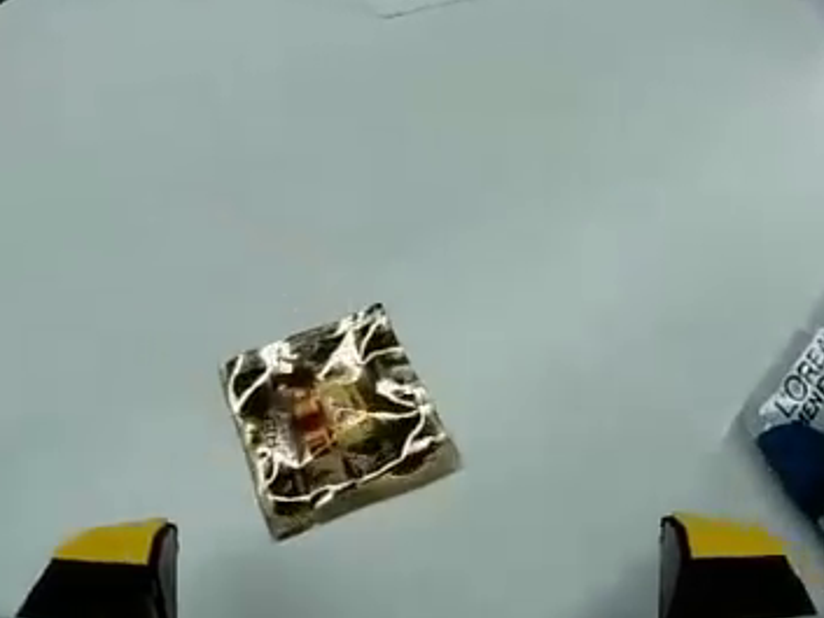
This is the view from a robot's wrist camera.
Set the gripper width for the small gold foil packet: how wide is it in centimetres? Leave out the unit.

6.4

